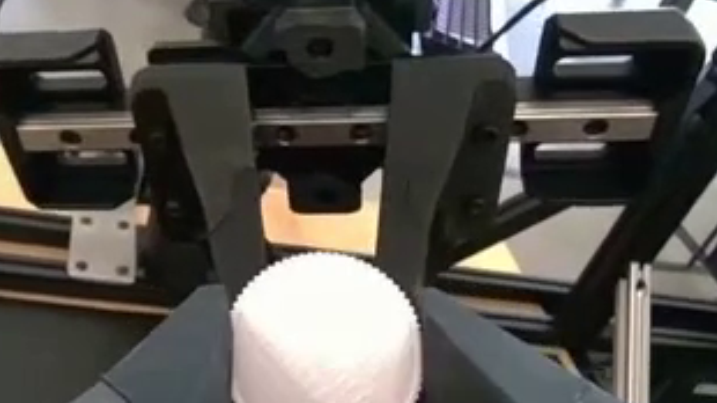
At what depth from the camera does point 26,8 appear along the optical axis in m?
2.564

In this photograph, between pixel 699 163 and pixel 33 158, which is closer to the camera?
pixel 33 158

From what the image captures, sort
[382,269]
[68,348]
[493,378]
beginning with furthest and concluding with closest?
1. [68,348]
2. [382,269]
3. [493,378]

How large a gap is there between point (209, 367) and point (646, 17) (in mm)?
164

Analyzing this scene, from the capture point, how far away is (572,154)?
0.741 feet

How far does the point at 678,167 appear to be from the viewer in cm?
59.8

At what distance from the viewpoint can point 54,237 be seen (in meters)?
0.561

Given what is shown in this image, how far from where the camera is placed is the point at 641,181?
0.224m

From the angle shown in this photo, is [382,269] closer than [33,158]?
Yes

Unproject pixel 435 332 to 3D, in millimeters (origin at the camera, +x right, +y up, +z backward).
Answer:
(9, -16, -92)

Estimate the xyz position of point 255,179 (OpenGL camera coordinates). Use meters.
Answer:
(-0.024, 0.005, -0.172)

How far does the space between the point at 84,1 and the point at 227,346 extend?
2.958 m

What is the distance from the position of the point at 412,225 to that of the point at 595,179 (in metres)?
0.081

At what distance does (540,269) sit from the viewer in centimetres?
76.4

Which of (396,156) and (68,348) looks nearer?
(396,156)

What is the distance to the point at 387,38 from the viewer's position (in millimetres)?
204

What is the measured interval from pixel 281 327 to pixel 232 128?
92 millimetres

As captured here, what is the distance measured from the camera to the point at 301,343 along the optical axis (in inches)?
3.70

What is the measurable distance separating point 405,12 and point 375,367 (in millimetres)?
133

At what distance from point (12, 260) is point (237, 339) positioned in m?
0.494

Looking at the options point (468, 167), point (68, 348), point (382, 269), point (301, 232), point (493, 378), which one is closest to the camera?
point (493, 378)

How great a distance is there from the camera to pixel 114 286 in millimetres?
540

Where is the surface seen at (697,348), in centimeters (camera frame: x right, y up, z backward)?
(30.7, -13.5, -73.8)
